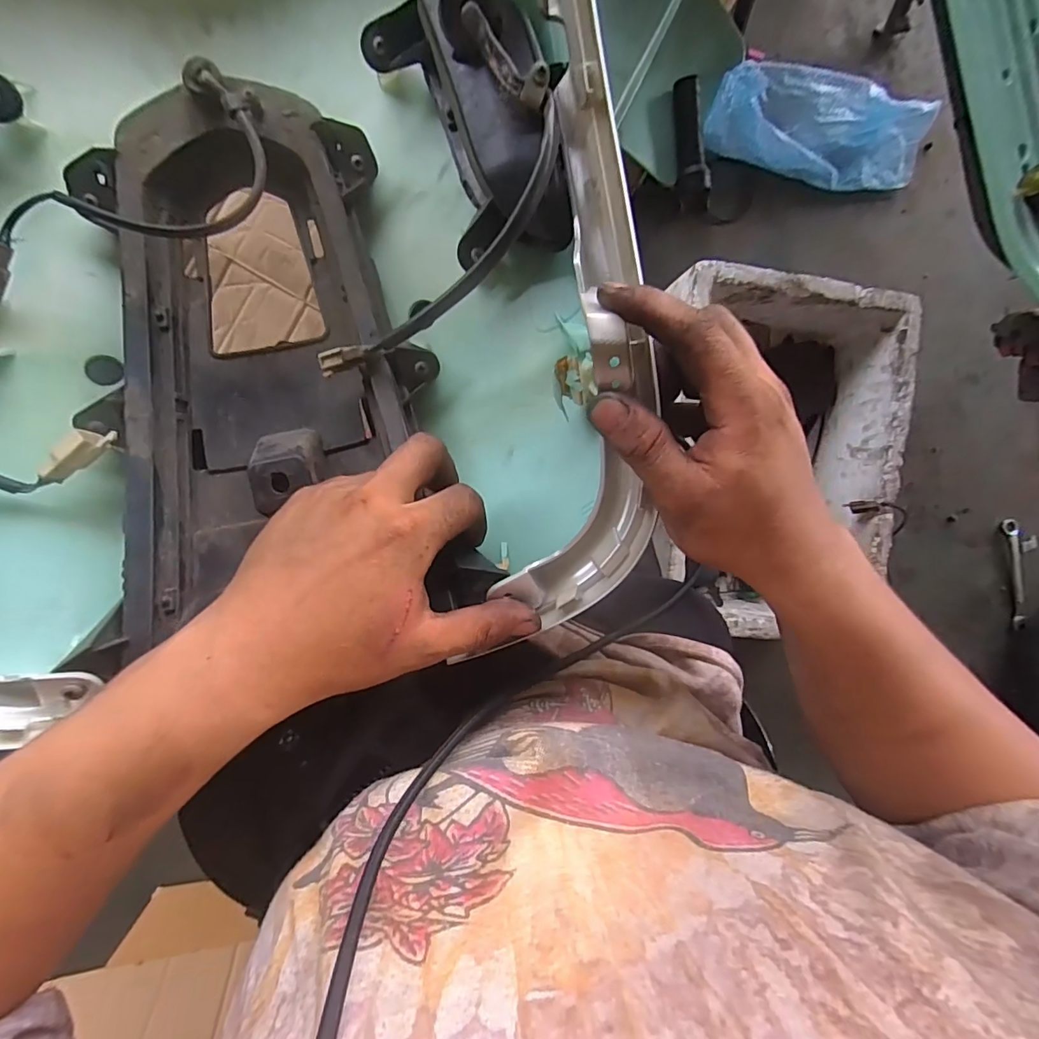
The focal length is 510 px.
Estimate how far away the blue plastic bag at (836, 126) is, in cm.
73.6
